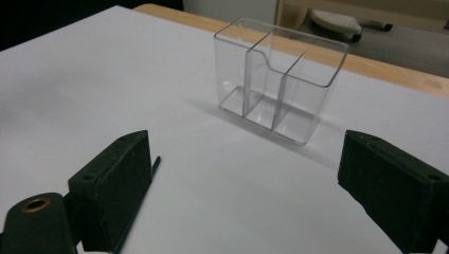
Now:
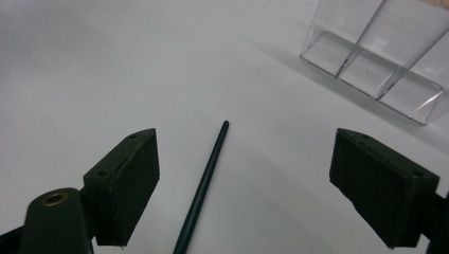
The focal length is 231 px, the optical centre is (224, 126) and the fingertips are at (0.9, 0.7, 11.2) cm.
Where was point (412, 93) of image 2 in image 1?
[295, 122]
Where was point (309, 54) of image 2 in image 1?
[225, 103]
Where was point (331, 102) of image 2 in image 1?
[240, 135]
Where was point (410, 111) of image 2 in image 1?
[294, 135]
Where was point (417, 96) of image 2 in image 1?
[299, 124]
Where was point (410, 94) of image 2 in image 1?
[294, 123]
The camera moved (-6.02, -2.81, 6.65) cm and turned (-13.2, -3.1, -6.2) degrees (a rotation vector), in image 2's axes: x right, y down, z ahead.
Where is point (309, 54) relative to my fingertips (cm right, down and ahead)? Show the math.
In image 1: (225, 103)
Lens distortion: small
Corrected for the turn = (225, 103) rotated by (13.2, 3.1, 6.2) degrees = (244, 48)
Parallax in x = 244 − 309 = -65 px
Pixels from centre = 244 − 224 = 20 px
Depth = (focal length × move right − pixels from centre × move ahead) ÷ parallax = (231 × (-6.02) − 20 × 6.65) ÷ (-65) = (-1390.62 − 133) ÷ (-65) = -1523.62 ÷ (-65) = 23.4 cm
Right of the camera = (x − centre x) × depth ÷ focal length = (309 − 224) × 23.4 ÷ 231 = 8.6 cm
Down from the camera = (y − centre y) × depth ÷ focal length = (54 − 126) × 23.4 ÷ 231 = -7.3 cm
Offset = (right, down, depth) − fingertips = (8.6, -7.3, 23.4) − (0.9, 0.7, 11.2) = (7.7, -8.0, 12.2) cm
Would closing now pinch that exact spot? no
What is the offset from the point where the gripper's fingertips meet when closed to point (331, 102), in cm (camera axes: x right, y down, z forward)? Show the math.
In image 1: (240, 135)
Lens distortion: small
Corrected for the turn = (240, 135) rotated by (13.2, 3.1, 6.2) degrees = (255, 84)
Parallax in x = 255 − 331 = -76 px
Pixels from centre = 255 − 224 = 31 px
Depth = (focal length × move right − pixels from centre × move ahead) ÷ parallax = (231 × (-6.02) − 31 × 6.65) ÷ (-76) = (-1390.62 − 206.15) ÷ (-76) = -1596.77 ÷ (-76) = 21.0 cm
Right of the camera ≈ 9.9 cm
Down from the camera ≈ -2.3 cm
Offset = (right, down, depth) − fingertips = (9.9, -2.3, 21.0) − (0.9, 0.7, 11.2) = (9.0, -3.0, 9.8) cm
Would closing now pinch that exact spot? no
